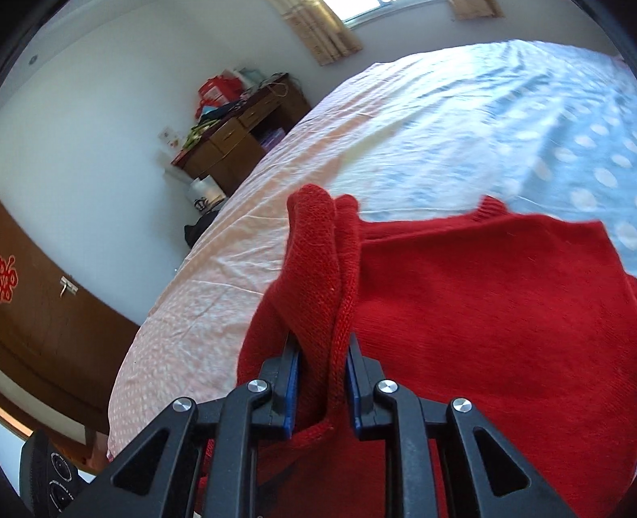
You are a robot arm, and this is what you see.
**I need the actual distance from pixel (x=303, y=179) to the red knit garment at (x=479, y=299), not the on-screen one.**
approximately 31.1 centimeters

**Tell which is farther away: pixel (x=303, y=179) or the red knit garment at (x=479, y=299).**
pixel (x=303, y=179)

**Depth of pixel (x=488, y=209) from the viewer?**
approximately 16.2 centimeters

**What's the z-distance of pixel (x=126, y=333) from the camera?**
approximately 133.4 centimeters

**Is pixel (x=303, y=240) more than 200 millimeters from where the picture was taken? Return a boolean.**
false

